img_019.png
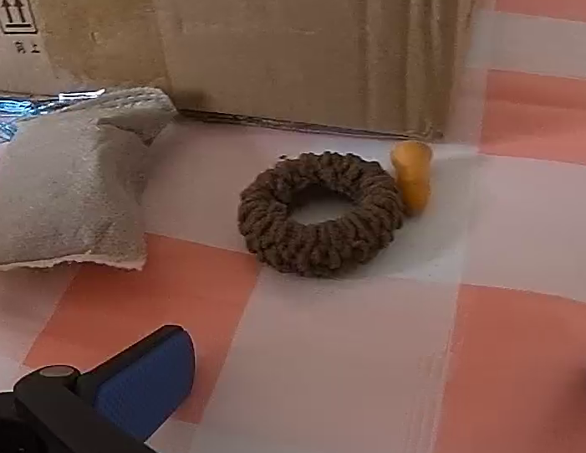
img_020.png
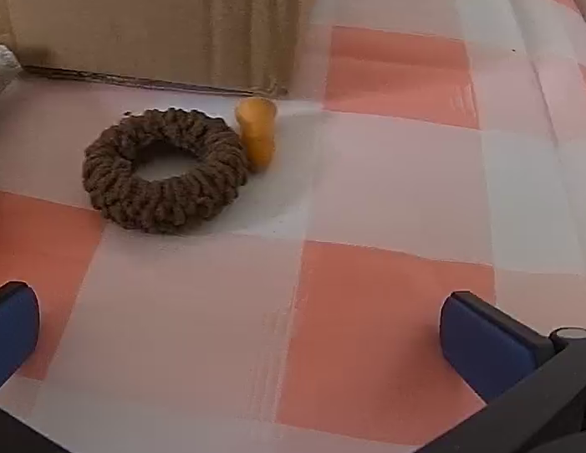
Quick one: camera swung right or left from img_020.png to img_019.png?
left
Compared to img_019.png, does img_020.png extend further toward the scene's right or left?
right
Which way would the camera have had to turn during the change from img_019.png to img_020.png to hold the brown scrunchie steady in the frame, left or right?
left
